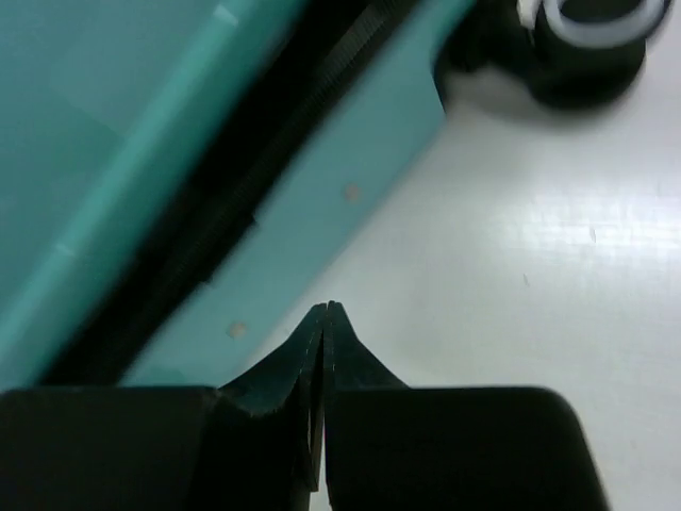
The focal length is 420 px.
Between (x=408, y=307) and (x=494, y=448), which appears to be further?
(x=408, y=307)

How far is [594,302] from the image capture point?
0.665ft

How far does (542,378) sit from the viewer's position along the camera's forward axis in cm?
20.5

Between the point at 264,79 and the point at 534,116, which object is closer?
the point at 264,79

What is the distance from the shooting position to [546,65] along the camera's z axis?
0.213 meters

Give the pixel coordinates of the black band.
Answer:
(266,170)

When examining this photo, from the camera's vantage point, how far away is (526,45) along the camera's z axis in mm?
216

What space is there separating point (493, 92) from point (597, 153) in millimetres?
68

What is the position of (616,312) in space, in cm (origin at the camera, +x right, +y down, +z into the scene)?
(13.1, 2.6, 19.8)

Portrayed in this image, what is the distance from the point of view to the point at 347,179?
0.220 m

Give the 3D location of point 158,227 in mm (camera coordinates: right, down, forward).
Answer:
(-69, -12, 157)

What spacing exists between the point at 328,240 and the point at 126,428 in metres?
0.213

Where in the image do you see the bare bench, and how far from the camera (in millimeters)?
(533, 265), 217 millimeters

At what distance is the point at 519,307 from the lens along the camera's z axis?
21.5cm

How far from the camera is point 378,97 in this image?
0.644ft

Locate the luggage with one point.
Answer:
(128,128)

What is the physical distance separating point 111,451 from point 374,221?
231 millimetres

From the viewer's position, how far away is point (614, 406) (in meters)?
0.191

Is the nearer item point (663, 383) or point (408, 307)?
point (663, 383)

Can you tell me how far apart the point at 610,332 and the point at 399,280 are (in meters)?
0.107
